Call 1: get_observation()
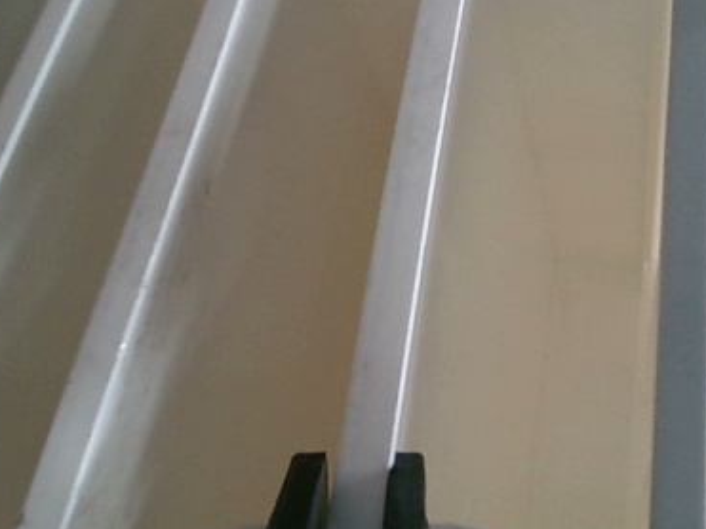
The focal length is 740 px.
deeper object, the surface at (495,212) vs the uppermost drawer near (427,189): the surface at (495,212)
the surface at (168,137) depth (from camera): 0.212 m
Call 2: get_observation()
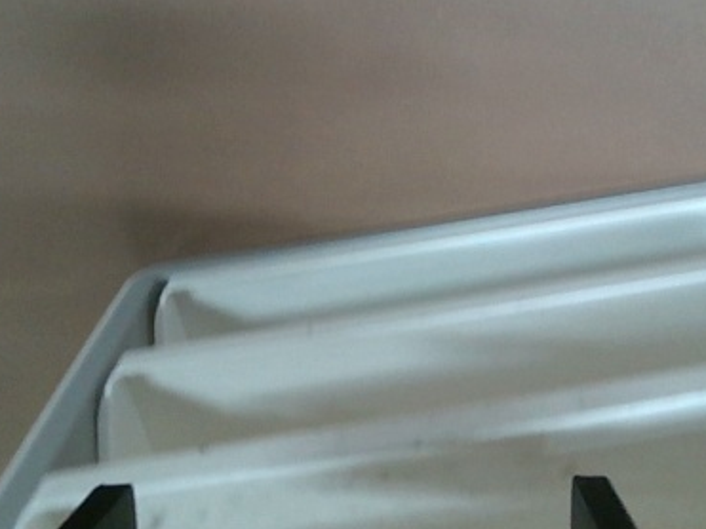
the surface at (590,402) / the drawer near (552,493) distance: 0.027 m
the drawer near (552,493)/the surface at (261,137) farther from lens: the surface at (261,137)
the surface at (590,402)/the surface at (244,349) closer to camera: the surface at (590,402)
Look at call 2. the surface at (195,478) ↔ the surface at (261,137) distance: 0.151 m
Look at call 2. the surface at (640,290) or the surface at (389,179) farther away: the surface at (389,179)
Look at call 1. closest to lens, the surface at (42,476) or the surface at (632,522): the surface at (632,522)
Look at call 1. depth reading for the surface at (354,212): 0.232 m
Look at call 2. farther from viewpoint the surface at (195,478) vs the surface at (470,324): the surface at (470,324)
